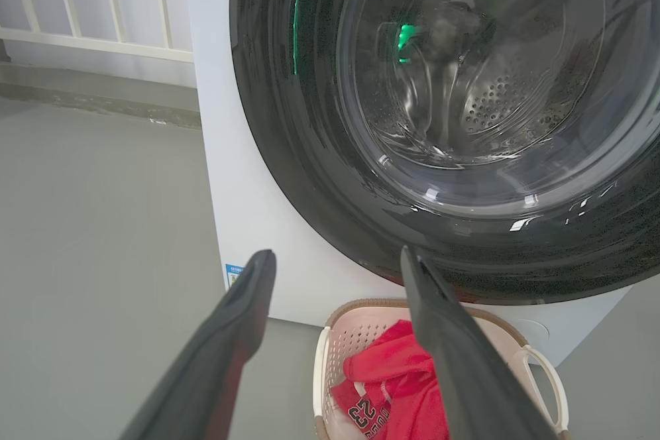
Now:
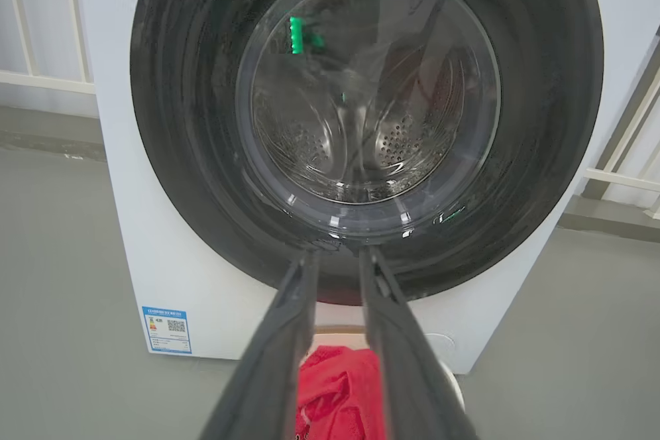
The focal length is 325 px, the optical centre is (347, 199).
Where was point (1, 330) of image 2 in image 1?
[98, 277]
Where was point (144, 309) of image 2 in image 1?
[227, 267]
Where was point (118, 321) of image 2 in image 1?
[200, 276]
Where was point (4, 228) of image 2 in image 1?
[100, 185]
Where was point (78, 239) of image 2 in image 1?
[164, 198]
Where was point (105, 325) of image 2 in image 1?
[189, 280]
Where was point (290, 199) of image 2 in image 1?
[382, 161]
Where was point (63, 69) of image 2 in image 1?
[148, 37]
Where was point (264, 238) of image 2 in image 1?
[354, 202]
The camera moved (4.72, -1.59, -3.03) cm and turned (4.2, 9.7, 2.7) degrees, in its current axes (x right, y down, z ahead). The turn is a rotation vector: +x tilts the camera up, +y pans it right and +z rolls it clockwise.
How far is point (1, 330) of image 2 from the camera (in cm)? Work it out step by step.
Same point in image 1: (98, 277)
Lens distortion: too large to triangulate
Depth by eye ≈ 50.3 cm
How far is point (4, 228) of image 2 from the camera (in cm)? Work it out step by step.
Same point in image 1: (100, 185)
Lens distortion: too large to triangulate
Depth by eye ≈ 68.9 cm
